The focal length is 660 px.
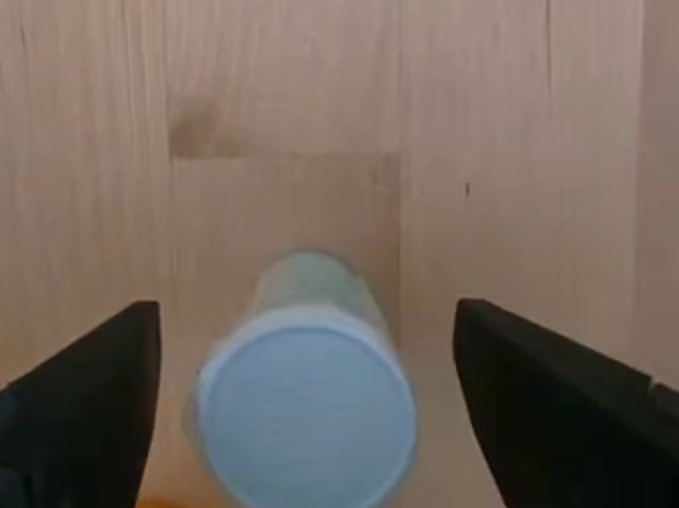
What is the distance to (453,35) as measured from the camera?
0.13m

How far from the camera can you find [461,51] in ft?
0.42

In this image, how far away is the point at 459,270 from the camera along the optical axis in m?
0.14

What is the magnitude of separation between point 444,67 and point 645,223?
50 millimetres

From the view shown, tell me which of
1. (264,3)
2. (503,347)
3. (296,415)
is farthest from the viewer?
(264,3)

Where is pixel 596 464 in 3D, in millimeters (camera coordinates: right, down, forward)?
(28, 23, 78)

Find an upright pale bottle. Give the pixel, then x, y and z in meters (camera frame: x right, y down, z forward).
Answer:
[305,403], at (-0.004, 0.017, 0.075)

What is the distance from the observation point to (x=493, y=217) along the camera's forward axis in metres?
0.14

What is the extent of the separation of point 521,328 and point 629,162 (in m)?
0.06

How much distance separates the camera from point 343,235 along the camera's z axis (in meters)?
0.13

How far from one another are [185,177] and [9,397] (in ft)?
0.23

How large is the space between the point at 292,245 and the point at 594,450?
0.07m

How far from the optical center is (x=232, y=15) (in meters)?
0.13

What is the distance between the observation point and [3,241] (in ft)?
0.43

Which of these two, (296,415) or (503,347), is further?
(503,347)

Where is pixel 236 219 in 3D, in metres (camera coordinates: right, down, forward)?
(-0.021, -0.007, 0.132)

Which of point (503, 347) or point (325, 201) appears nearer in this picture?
point (503, 347)

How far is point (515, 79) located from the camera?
13.1 cm
